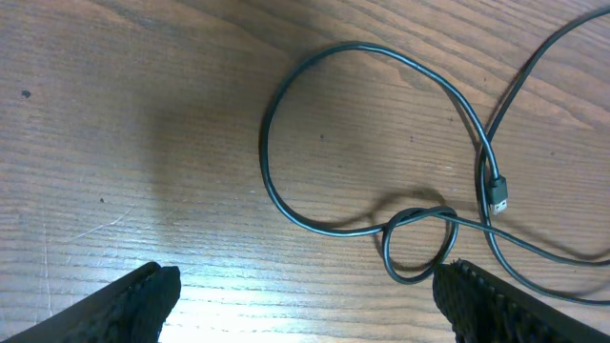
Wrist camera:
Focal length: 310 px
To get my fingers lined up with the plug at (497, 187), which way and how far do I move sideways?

Just about 0.141 m right.

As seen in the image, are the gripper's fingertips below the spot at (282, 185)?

Yes.

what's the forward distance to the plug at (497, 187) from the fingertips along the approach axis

Approx. 0.129 m.

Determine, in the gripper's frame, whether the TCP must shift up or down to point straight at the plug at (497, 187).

It's down in the gripper's frame.

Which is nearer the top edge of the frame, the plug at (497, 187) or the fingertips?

The plug at (497, 187) is nearer the top of the frame than the fingertips.

